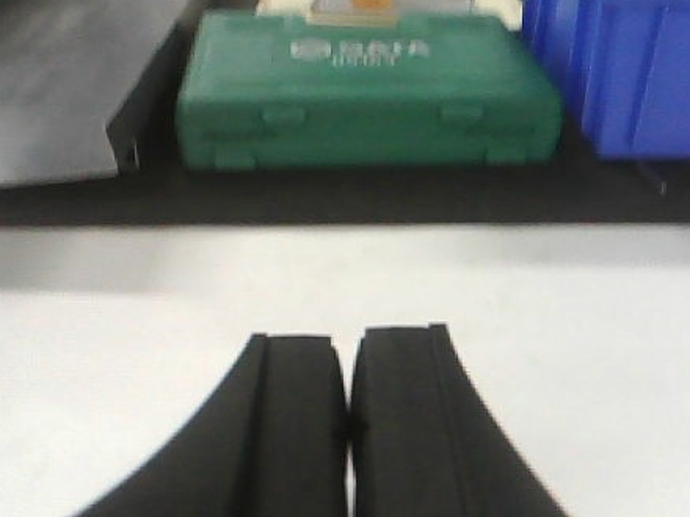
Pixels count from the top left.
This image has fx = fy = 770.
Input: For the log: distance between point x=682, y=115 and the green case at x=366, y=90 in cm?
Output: 28.5 centimeters
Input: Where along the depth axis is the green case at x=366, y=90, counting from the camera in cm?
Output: 67.4 centimeters
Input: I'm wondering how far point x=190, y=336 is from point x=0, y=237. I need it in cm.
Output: 22.2 centimeters
